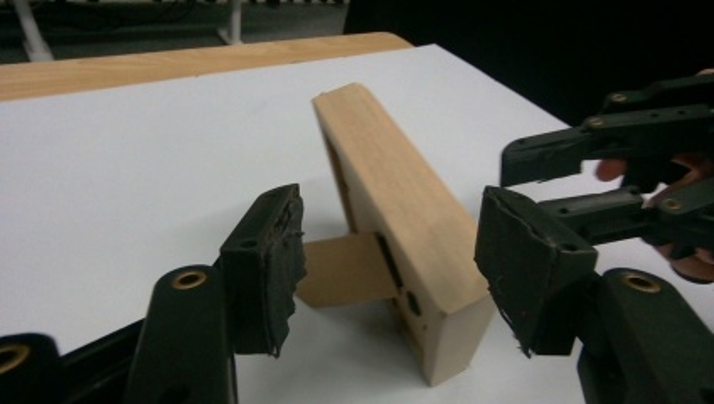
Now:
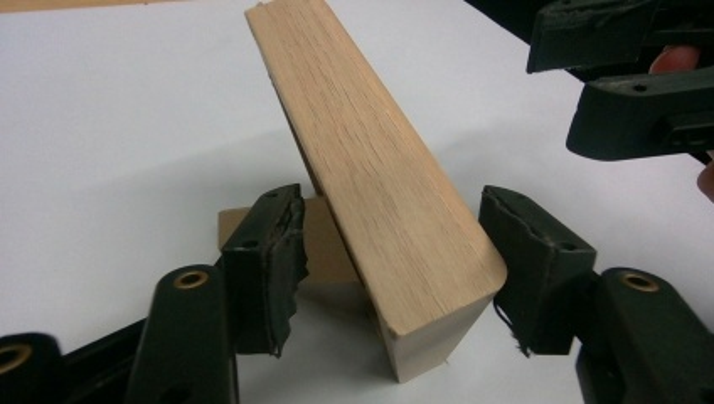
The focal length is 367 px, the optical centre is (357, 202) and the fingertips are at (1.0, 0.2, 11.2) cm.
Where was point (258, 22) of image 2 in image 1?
[323, 108]
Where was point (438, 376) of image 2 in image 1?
[464, 380]
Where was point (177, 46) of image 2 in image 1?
[226, 109]
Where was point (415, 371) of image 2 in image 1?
[444, 373]
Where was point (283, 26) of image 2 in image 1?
[342, 110]
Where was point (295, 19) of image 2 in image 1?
[350, 105]
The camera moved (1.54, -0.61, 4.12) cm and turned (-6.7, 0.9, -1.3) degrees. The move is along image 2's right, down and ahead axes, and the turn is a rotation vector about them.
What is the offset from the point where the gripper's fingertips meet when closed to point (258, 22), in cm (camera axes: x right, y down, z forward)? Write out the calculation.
In image 1: (323, 108)
Lens distortion: small
Corrected for the turn = (323, 108) rotated by (6.7, -0.9, 1.3) degrees = (318, 60)
Shift in x = 318 − 258 = 60 px
Pixels from centre = 318 − 357 = -39 px
Depth = (focal length × move right − pixels from centre × move ahead) ÷ shift = (367 × 1.54 − (-39) × 4.12) ÷ 60 = (565.18 − (-160.68)) ÷ 60 = 725.86 ÷ 60 = 12.1 cm
Right of the camera = (x − centre x) × depth ÷ focal length = (258 − 357) × 12.1 ÷ 367 = -3.3 cm
Down from the camera = (y − centre y) × depth ÷ focal length = (22 − 202) × 12.1 ÷ 367 = -5.9 cm
From the fingertips = (right, down, depth) − fingertips = (-3.3, -5.9, 12.1) − (1.0, 0.2, 11.2) = (-4.3, -6.1, 0.9) cm
If I closed now, would that point be between the fingertips? no
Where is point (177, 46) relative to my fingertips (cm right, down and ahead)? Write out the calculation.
In image 1: (226, 109)
Lens distortion: small
Corrected for the turn = (226, 109) rotated by (6.7, -0.9, 1.3) degrees = (217, 58)
Shift in x = 217 − 177 = 40 px
Pixels from centre = 217 − 357 = -140 px
Depth = (focal length × move right − pixels from centre × move ahead) ÷ shift = (367 × 1.54 − (-140) × 4.12) ÷ 40 = (565.18 − (-576.8)) ÷ 40 = 1141.98 ÷ 40 = 28.5 cm
Right of the camera ≈ -14.1 cm
Down from the camera ≈ -12.3 cm
From the fingertips = (right, down, depth) − fingertips = (-14.1, -12.3, 28.5) − (1.0, 0.2, 11.2) = (-15.1, -12.5, 17.3) cm
If I closed now, would that point be between the fingertips? no
